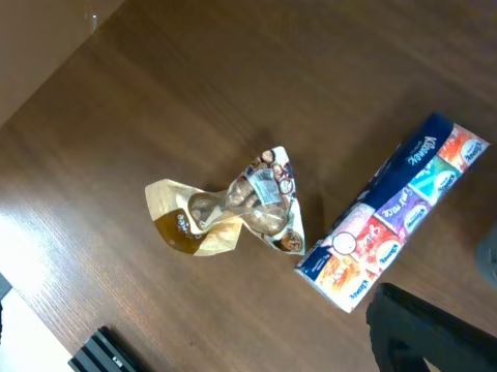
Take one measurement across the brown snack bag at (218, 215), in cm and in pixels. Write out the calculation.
Actual size ≈ 18.5 cm
Endpoints: (158, 229), (297, 198)
Size in pixels = √((297 − 158)² + (229 − 198)²) = 142 px
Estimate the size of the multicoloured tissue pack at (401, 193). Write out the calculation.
Actual size ≈ 26.4 cm
Endpoints: (321, 291), (458, 126)
Size in pixels = √((458 − 321)² + (291 − 126)²) = 214 px
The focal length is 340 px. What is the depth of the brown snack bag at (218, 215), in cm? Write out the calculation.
Depth = focal length × actual size / size in pixels = 340 × 18.5 / 142 = 44.3 cm
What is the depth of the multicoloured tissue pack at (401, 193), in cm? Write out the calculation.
Depth = focal length × actual size / size in pixels = 340 × 26.4 / 214 = 41.9 cm
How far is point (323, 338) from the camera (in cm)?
43.6
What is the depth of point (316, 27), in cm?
53.1
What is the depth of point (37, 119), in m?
0.560
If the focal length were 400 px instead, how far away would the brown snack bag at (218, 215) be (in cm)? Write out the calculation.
Depth = focal length × actual size / size in pixels = 400 × 18.5 / 142 = 52.1 cm
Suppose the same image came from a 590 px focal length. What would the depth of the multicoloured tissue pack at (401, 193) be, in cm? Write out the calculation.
Depth = focal length × actual size / size in pixels = 590 × 26.4 / 214 = 72.8 cm
